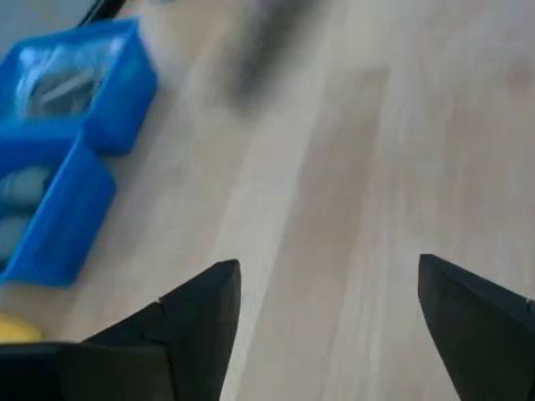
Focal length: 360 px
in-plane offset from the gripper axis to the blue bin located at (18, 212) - 21.2 cm left / 3.9 cm down
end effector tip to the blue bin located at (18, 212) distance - 26.0 cm
